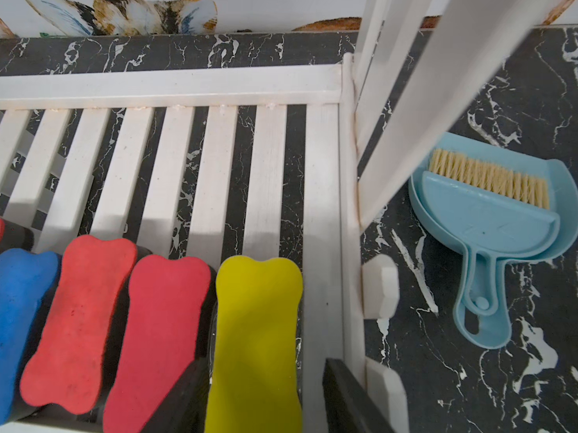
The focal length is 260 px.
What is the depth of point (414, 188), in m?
0.265
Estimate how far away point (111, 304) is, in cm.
11.9
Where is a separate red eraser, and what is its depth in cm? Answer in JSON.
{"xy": [172, 292], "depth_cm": 11.8}
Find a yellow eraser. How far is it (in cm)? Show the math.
Pixel: (253, 417)
Endpoints: (214, 354), (295, 355)
Size in the image = √((295 - 214)² + (355 - 354)²) = 81 px
Physical size ≈ 3.3 cm
Distance from the camera = focal length · physical size / size in the image = 260 · 3.3 / 81 = 10.6 cm
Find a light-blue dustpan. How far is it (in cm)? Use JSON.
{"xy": [490, 227], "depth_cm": 24.0}
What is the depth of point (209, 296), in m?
0.119
